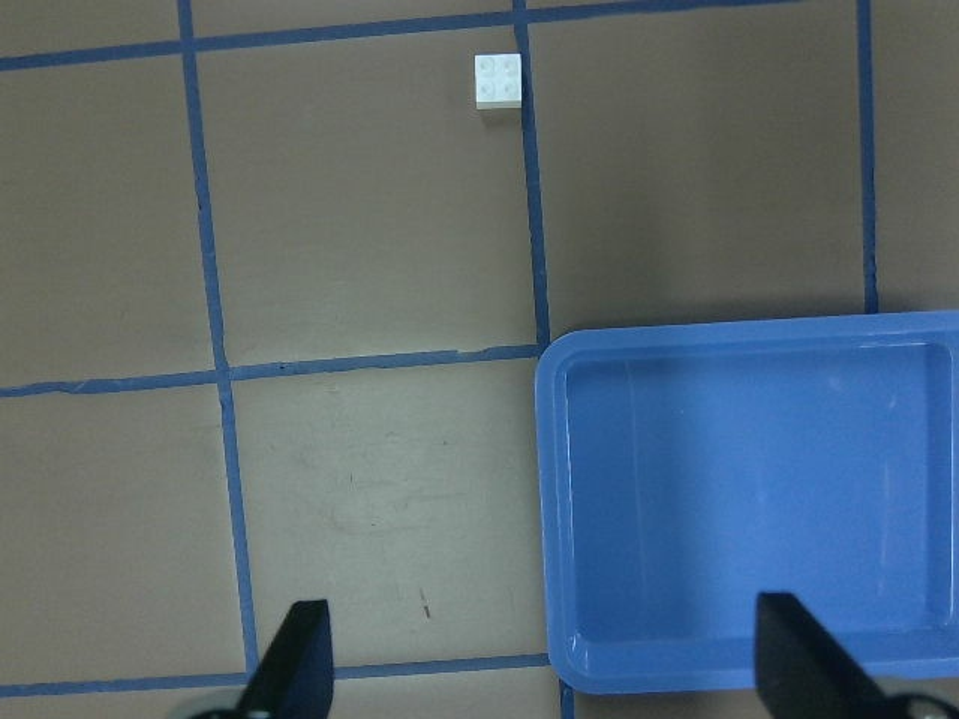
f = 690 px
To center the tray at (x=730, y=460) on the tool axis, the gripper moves 16.8 centimetres right and 5.6 centimetres down.
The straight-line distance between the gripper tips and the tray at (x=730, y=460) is 39.6 centimetres.
